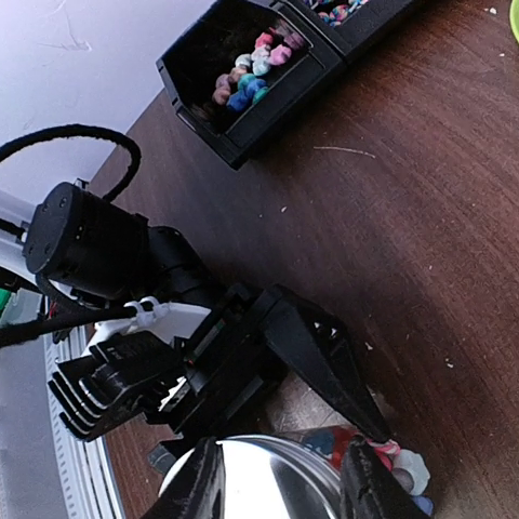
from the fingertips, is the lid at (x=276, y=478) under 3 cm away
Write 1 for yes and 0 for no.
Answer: 1
